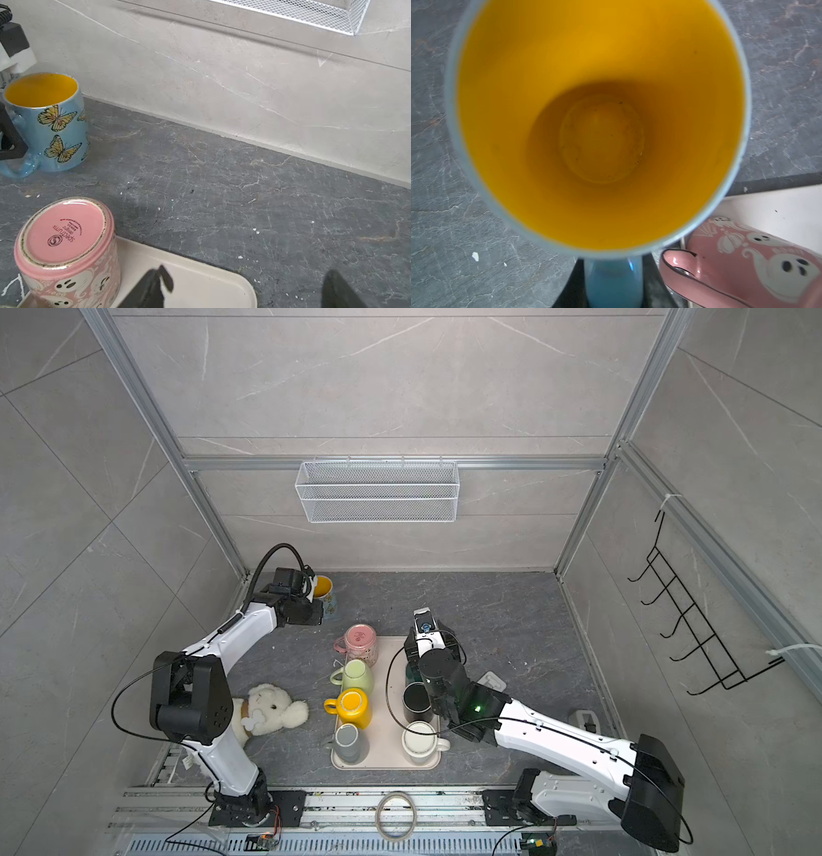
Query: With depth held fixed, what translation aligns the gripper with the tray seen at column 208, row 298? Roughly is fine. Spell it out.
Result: Left by forty-two millimetres; down by two hundred sixty-three millimetres
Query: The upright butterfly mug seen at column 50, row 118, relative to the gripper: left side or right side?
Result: Left
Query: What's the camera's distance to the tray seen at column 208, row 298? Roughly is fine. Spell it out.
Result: Three hundred fifty-eight millimetres
